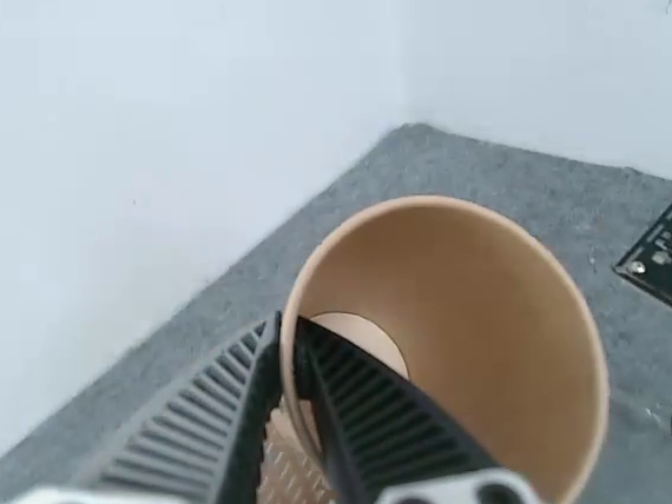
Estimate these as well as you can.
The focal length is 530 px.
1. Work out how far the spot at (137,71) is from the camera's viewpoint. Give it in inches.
19.0 in
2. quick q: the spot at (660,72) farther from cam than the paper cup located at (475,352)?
yes
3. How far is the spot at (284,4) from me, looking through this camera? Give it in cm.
58.8 cm
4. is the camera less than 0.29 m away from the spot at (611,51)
no
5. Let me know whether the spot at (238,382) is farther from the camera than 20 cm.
no
